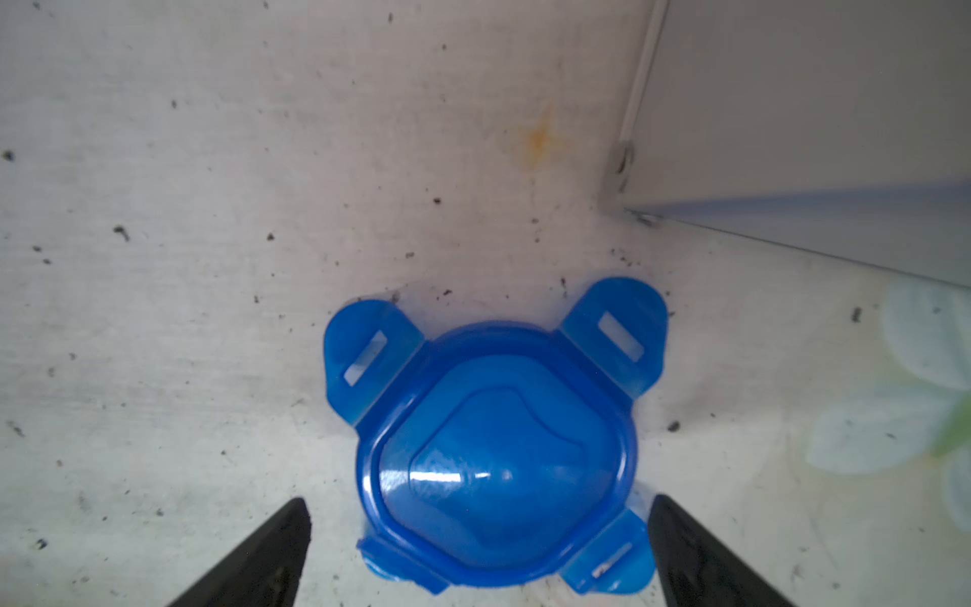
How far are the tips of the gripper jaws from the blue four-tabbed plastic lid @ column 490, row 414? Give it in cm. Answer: 2.5 cm.
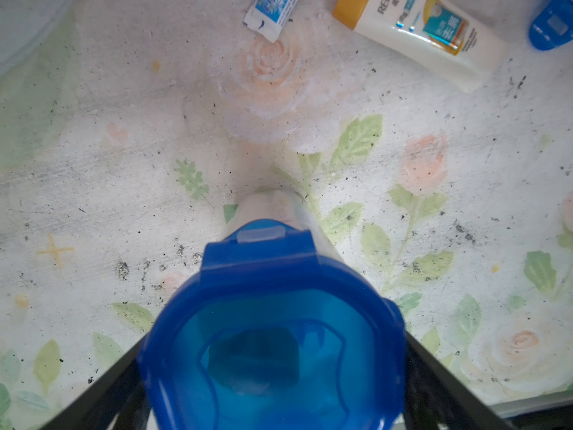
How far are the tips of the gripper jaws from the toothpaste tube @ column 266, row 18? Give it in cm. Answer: 19.5 cm.
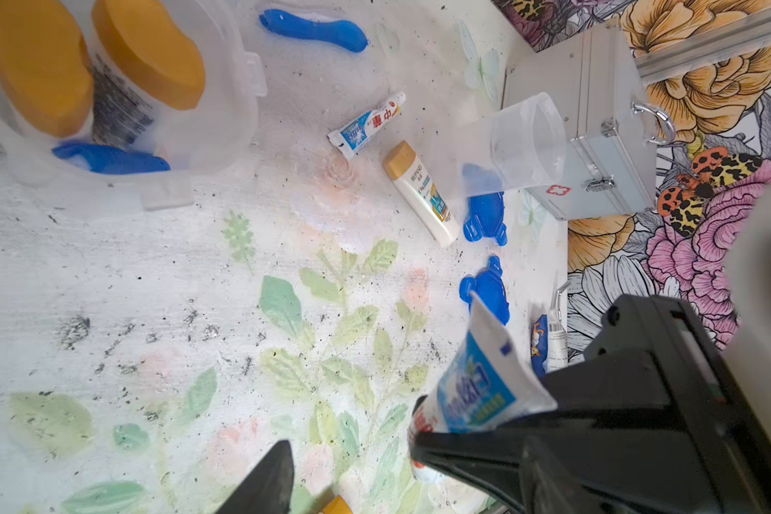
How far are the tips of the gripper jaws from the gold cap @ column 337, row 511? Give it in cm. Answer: 25.9 cm.
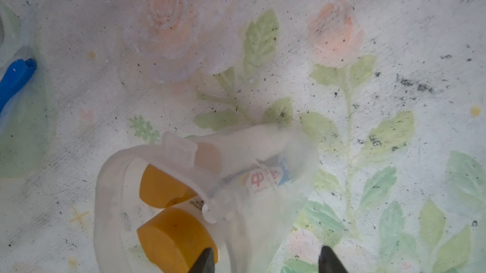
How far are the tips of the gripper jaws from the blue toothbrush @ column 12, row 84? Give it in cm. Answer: 31.0 cm.
